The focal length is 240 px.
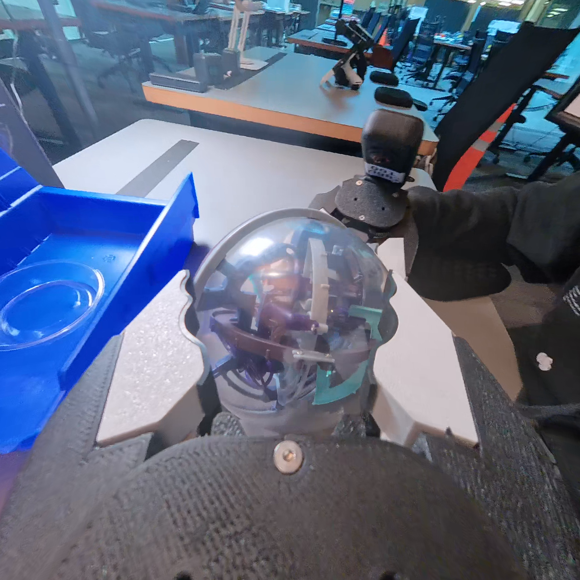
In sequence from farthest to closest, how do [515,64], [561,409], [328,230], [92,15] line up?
[92,15], [515,64], [561,409], [328,230]

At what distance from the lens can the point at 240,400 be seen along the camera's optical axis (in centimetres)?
13.8

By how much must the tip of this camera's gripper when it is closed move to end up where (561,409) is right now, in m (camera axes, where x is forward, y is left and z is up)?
(0.053, -0.230, -0.115)

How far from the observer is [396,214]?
246 mm

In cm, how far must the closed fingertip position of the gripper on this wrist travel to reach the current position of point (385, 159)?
14.0

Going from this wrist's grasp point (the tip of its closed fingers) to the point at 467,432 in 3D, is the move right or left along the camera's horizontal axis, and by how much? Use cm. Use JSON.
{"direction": "right", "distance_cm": 4.3}

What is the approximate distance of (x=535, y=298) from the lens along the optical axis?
4.844 ft

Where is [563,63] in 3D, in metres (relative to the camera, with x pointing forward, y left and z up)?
(3.687, -4.145, 3.426)

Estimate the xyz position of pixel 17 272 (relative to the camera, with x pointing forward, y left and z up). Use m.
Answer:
(0.267, 0.299, 0.019)

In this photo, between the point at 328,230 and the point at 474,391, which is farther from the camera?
the point at 328,230

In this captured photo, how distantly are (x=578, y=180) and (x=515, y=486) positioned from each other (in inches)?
16.10

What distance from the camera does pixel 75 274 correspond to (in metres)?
0.289

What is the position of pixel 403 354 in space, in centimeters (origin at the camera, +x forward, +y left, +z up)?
(7.8, -3.6, -2.1)

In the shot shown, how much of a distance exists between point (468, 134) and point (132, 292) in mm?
1183

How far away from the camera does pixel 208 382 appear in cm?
7.3

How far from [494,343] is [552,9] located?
7.745m

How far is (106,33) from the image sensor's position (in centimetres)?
278.6

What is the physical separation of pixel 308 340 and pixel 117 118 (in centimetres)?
330.3

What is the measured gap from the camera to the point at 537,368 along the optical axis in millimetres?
264

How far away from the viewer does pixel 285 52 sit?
1348 millimetres

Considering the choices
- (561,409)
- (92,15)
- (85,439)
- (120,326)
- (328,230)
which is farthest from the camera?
(92,15)

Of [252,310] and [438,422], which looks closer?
[438,422]

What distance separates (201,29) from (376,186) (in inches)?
153.78

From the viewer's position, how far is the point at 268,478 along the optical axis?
0.047m

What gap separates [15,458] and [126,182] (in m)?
0.419

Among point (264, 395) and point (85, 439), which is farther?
point (264, 395)

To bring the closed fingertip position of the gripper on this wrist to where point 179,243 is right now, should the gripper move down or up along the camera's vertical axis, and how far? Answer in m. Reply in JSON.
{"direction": "up", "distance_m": 0.042}
